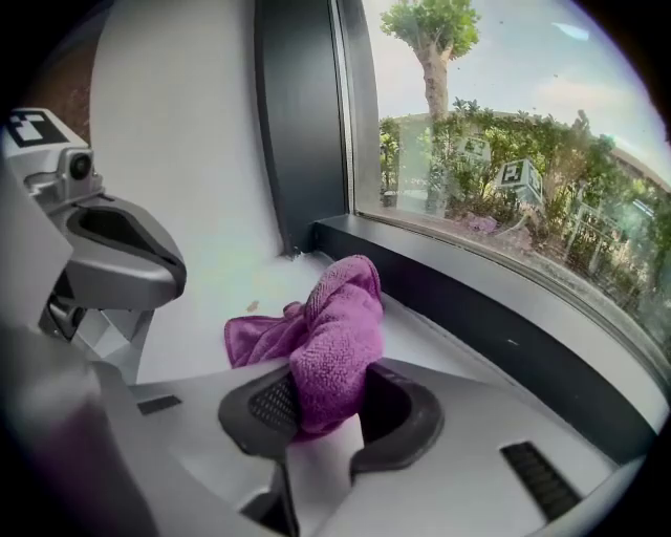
Question: Tell me if the purple cloth at (x=330, y=337) is nearer to the camera than 3.2 cm. Reply YES or NO.
Answer: NO

Question: Work out how far the spot at (x=289, y=174) is from the camera's viewpoint. No need to be exact.
Answer: 20 cm

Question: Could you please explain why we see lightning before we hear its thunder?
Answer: Light travels much faster than sound, so the flash reaches us first.

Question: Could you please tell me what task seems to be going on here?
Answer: Wiping around a window

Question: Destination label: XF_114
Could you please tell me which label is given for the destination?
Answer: XF_114

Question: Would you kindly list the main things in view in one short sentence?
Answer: There is a purple cloth held in a gripper, another gripper-like device on the left, a dark-framed window, and a tree and bushes outside.

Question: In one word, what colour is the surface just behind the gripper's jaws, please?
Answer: White

